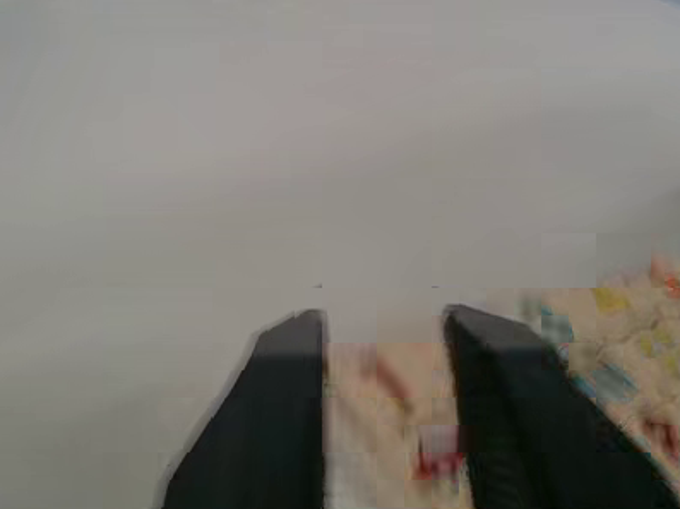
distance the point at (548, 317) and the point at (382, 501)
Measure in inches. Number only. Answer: 4.2
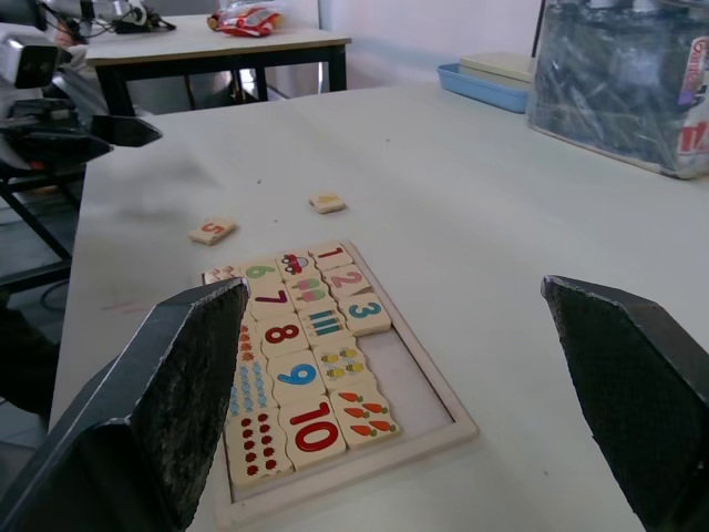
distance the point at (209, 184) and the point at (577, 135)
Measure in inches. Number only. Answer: 17.8
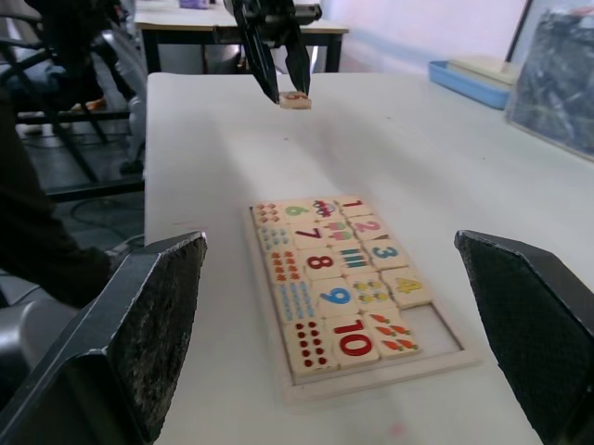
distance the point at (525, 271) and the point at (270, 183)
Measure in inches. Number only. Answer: 13.1
